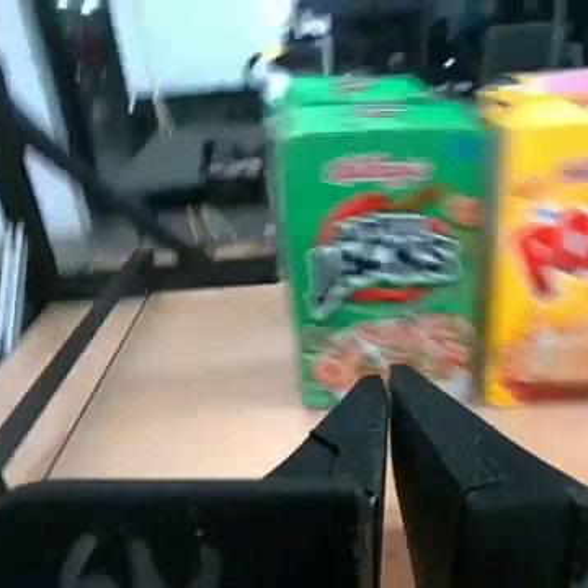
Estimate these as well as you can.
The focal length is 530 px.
the green cereal box at [378, 164] z distance from camera ... 0.191 m
the green cereal box at [378, 164] longest dimension ... 0.108 m
the green cereal box at [378, 164] physical width ... 0.076 m
